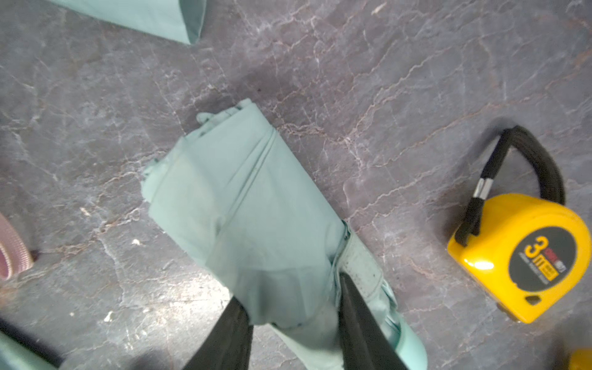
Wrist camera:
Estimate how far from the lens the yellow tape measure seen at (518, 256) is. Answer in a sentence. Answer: It's 10.5cm away.
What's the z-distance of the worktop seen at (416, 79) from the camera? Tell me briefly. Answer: Roughly 11.6cm from the viewpoint.
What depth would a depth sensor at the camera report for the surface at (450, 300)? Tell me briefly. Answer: Close to 13.8cm.
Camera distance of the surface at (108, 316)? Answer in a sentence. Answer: The depth is 12.2cm.
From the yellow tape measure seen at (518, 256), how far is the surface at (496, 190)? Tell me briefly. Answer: Somewhere around 3.9cm.
